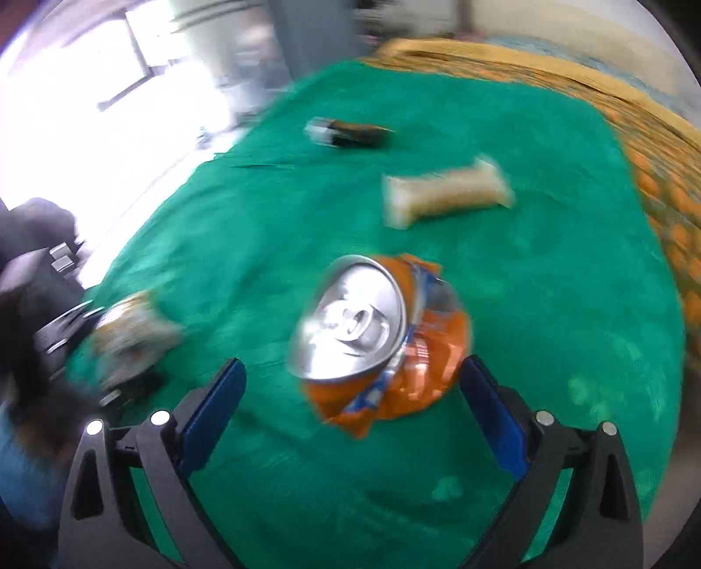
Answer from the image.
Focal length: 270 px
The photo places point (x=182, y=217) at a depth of 11.9 inches.
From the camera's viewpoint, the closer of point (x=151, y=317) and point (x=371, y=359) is point (x=371, y=359).
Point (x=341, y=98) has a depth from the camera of 17.2 inches.
